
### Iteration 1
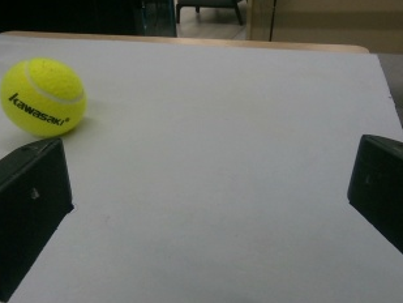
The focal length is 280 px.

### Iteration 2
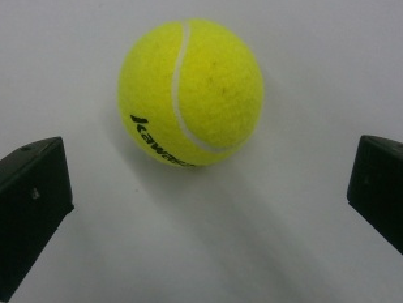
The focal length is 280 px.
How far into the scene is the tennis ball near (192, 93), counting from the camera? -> 0.104 m
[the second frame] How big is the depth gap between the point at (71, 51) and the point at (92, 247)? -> 0.043 m
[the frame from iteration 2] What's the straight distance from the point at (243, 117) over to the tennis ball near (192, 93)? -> 0.023 m
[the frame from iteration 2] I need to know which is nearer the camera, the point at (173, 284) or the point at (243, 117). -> the point at (243, 117)
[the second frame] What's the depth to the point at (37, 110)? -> 0.168 m
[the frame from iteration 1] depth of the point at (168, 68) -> 0.370 m
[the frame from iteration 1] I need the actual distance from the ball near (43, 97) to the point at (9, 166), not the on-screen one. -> 0.170 m
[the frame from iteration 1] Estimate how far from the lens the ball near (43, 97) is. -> 0.214 m
